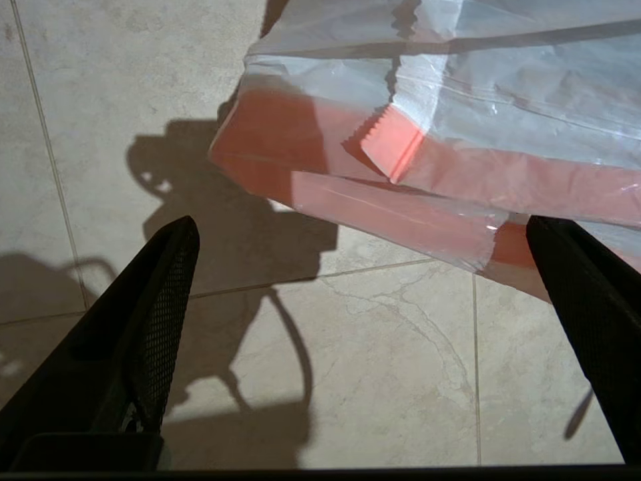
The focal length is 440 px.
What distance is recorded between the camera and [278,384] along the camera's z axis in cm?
36.0

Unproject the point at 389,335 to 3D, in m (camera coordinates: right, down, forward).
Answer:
(0.058, 0.081, 0.364)

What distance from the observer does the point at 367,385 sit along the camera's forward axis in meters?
0.370

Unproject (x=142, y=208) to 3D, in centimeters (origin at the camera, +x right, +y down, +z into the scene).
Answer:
(-13.2, -2.4, 32.0)

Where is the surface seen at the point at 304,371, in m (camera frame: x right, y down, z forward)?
(-0.014, 0.110, 0.361)

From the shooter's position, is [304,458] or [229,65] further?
[304,458]

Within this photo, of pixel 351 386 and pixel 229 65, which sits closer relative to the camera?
pixel 229 65

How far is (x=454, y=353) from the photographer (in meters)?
0.375

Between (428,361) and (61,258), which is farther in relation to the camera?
(428,361)

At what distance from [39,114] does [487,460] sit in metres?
0.472

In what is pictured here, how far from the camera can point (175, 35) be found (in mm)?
303

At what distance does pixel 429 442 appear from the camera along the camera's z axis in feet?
1.276

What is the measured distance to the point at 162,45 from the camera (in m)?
0.302

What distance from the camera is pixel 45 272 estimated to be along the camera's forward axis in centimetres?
31.7

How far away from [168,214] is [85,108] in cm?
9.0

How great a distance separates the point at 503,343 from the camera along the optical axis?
0.380 meters

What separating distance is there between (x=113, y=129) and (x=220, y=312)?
6.14 inches

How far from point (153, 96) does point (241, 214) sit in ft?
0.340

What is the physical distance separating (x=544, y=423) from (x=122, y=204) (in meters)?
0.420

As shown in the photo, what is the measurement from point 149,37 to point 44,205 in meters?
0.140

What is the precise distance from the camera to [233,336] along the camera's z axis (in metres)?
0.348
